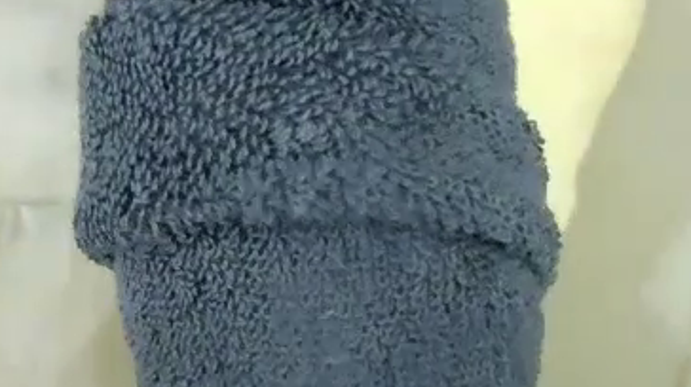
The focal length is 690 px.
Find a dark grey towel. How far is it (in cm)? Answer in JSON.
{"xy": [314, 205], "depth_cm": 8.1}
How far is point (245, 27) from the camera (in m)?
0.08
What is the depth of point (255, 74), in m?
0.08
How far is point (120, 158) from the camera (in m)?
0.09
